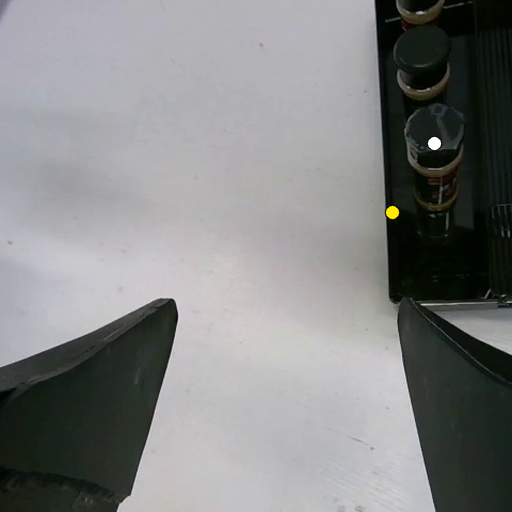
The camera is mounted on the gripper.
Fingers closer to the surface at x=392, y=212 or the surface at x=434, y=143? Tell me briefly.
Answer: Should be the surface at x=434, y=143.
